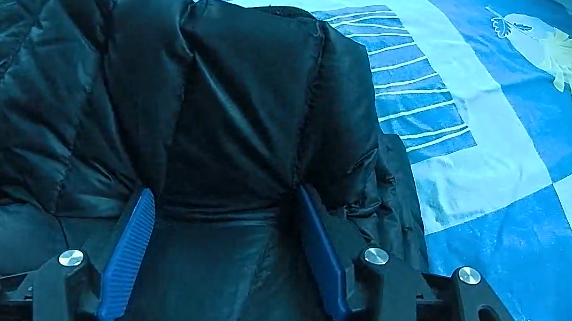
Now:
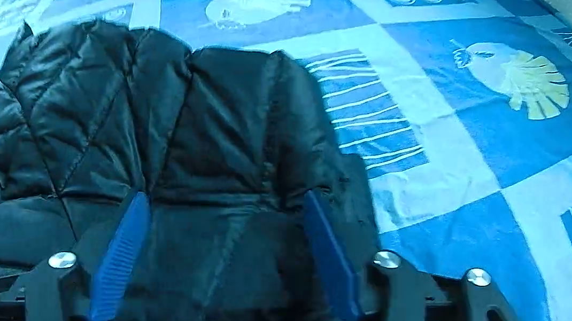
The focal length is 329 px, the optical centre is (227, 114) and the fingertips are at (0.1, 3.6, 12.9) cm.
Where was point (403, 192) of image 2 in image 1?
[448, 181]
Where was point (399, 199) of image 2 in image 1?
[444, 191]
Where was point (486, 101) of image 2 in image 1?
[531, 78]
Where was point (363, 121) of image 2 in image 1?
[398, 90]
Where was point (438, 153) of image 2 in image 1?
[485, 134]
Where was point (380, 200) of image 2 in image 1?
[423, 191]
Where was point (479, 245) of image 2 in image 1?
[531, 249]
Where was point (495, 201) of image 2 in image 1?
[548, 197]
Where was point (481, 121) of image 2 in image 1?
[528, 100]
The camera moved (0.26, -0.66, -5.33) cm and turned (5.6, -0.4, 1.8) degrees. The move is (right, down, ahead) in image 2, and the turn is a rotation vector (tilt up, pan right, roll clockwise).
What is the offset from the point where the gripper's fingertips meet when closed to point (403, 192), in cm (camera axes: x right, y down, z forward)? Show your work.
In image 1: (448, 181)
Lens distortion: too large to triangulate
Estimated depth: about 18.7 cm
Right of the camera: about 11.4 cm
Down from the camera: about 5.0 cm
From the fingertips = (right, down, depth) - fingertips = (11.4, 5.0, 18.7) - (0.1, 3.6, 12.9) = (11.3, 1.4, 5.8) cm
Between the fingers? no
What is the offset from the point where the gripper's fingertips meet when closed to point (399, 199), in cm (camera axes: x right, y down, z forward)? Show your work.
In image 1: (444, 191)
Lens distortion: too large to triangulate
Estimated depth: about 18.4 cm
Right of the camera: about 11.0 cm
Down from the camera: about 5.4 cm
From the fingertips = (right, down, depth) - fingertips = (11.0, 5.4, 18.4) - (0.1, 3.6, 12.9) = (10.9, 1.8, 5.5) cm
Between the fingers? no
